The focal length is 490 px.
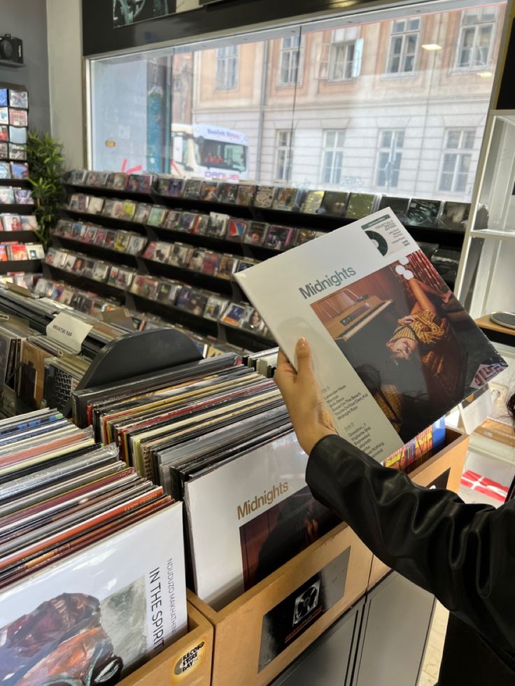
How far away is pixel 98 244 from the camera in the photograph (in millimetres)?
4879

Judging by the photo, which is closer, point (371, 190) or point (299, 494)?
point (299, 494)

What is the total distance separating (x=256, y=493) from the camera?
814mm

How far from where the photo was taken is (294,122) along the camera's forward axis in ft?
12.7

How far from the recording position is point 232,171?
14.8ft

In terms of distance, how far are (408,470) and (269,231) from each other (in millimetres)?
2686

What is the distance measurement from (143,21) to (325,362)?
187 inches

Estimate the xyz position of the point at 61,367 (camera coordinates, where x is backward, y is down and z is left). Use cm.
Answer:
(-115, 6, 46)

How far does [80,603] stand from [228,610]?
228 mm

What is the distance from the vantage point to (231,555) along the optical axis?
783mm

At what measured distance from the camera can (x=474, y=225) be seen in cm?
244

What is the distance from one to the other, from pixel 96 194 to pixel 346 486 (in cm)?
522

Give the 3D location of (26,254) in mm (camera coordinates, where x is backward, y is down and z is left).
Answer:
(-5504, -983, 2579)

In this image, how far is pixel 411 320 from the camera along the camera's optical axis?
85 centimetres

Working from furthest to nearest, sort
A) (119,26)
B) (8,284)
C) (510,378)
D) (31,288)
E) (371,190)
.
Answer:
(31,288), (119,26), (371,190), (510,378), (8,284)

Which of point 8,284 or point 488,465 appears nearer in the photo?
point 8,284

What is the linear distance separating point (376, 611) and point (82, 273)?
4.64 metres

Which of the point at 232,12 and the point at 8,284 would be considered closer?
the point at 8,284

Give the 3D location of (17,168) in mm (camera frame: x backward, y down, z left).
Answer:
(-5184, -1837, 2517)

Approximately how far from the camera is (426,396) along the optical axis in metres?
0.85

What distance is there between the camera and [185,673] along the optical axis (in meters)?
0.68

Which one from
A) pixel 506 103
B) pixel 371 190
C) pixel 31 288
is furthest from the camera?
pixel 31 288

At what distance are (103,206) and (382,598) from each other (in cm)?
459
